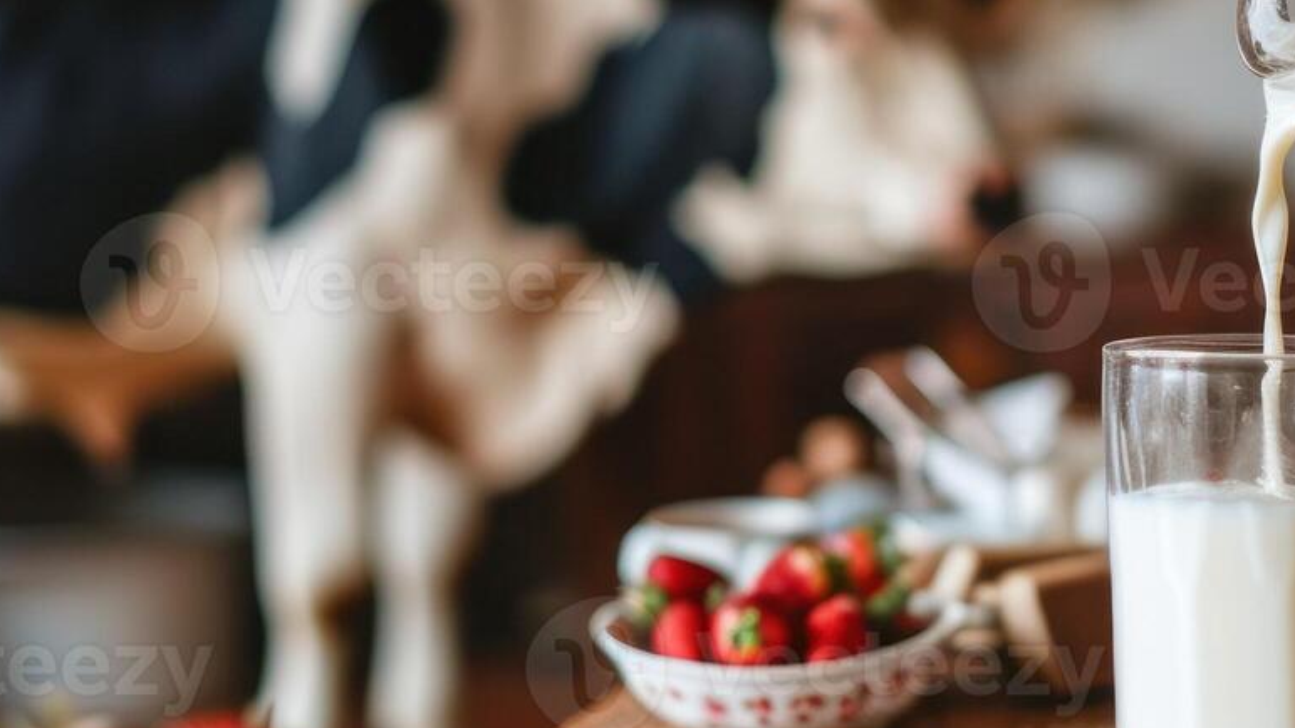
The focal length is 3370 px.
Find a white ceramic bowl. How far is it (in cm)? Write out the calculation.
Pixel: (785, 686)
Edge pixels: (623, 683), (943, 676)
Apparent span = √((943 − 623)² + (683 − 676)²) = 320 px
Actual span ≈ 11.0 cm
Depth = focal length × actual span ÷ apparent span = 3370 × 11.0 ÷ 320 = 115.8 cm
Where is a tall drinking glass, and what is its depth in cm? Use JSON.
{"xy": [1267, 613], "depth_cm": 96.1}
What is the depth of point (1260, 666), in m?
0.96
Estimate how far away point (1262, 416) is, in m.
0.97
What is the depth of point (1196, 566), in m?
0.96
